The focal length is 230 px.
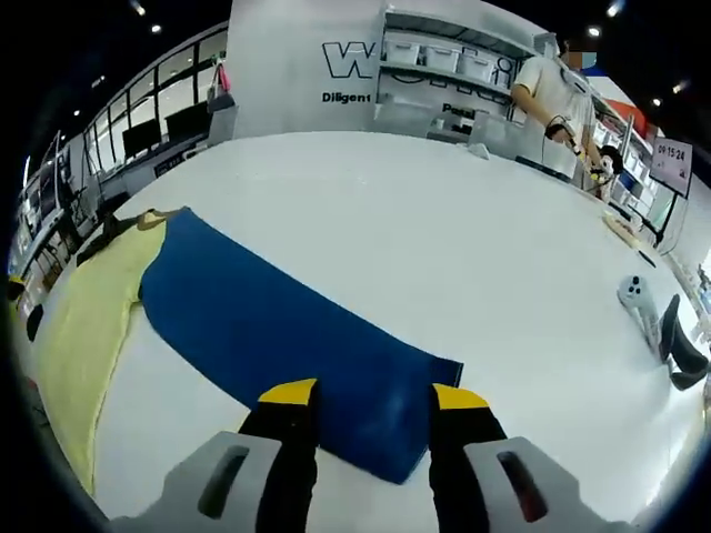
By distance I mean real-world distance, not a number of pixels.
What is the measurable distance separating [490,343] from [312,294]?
0.151m

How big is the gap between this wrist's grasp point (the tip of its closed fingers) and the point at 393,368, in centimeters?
2.3

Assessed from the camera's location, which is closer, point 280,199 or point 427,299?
point 427,299

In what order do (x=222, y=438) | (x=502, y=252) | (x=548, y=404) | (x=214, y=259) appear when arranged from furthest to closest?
(x=502, y=252)
(x=214, y=259)
(x=548, y=404)
(x=222, y=438)

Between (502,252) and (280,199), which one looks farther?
(280,199)

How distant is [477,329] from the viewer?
0.175 metres

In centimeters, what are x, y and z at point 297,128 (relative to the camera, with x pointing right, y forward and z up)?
(-80.6, 213.9, 167.9)

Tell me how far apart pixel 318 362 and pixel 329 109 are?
269.2 cm

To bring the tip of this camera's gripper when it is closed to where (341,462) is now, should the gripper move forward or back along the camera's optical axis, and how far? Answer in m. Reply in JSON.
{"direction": "back", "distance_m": 0.026}

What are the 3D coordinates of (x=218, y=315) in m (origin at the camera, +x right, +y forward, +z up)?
(-0.125, 0.164, -0.031)

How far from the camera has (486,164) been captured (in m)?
0.618

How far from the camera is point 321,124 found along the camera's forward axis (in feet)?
7.026

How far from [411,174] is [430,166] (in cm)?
10.9

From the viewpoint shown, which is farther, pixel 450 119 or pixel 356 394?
pixel 450 119

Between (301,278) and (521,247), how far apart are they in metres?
0.283

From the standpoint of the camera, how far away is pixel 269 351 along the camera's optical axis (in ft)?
0.492

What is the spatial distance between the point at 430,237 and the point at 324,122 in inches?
100.68

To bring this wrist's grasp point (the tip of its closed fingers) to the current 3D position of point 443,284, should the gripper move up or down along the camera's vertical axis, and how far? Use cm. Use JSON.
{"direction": "up", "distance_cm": 5.0}

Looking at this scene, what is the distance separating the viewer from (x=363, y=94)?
1923mm

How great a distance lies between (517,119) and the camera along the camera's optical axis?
183.7 centimetres

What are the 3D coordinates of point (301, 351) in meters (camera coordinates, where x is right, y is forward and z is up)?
(-0.047, 0.153, -0.051)

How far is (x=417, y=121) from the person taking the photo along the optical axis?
1502mm

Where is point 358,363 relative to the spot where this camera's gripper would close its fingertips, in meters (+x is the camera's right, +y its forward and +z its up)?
(-0.019, 0.023, -0.002)

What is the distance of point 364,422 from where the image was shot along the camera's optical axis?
0.397ft

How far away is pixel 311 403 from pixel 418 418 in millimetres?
76

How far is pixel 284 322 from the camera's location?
0.169 metres

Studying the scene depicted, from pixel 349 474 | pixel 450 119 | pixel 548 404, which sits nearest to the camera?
pixel 349 474
